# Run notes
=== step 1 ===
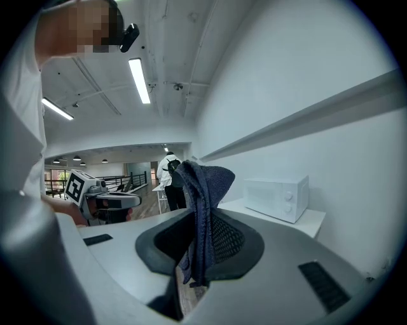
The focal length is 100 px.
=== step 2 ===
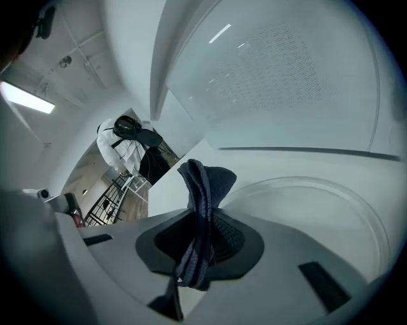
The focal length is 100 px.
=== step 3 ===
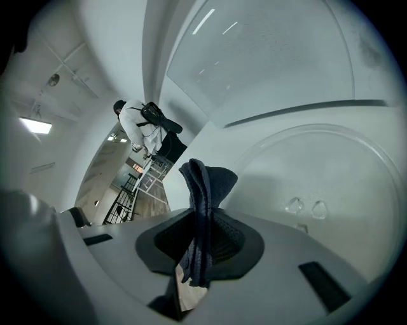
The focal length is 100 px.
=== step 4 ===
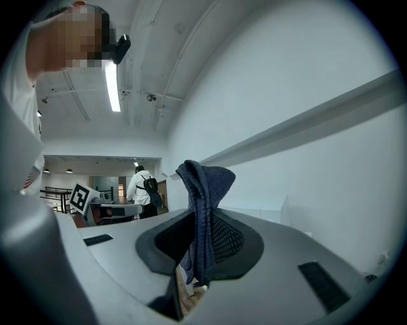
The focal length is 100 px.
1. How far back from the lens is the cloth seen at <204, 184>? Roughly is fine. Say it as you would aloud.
ten centimetres
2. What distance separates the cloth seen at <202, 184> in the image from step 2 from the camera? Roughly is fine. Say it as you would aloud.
nine centimetres
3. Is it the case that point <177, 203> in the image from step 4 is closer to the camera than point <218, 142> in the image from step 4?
no
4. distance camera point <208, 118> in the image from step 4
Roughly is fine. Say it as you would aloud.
one hundred twenty-three centimetres
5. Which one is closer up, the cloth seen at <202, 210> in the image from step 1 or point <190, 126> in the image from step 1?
the cloth seen at <202, 210> in the image from step 1
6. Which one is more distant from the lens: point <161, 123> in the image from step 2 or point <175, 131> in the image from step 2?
point <161, 123> in the image from step 2
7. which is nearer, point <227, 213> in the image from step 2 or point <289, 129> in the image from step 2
point <227, 213> in the image from step 2
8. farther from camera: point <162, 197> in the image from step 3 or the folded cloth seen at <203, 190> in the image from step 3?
point <162, 197> in the image from step 3
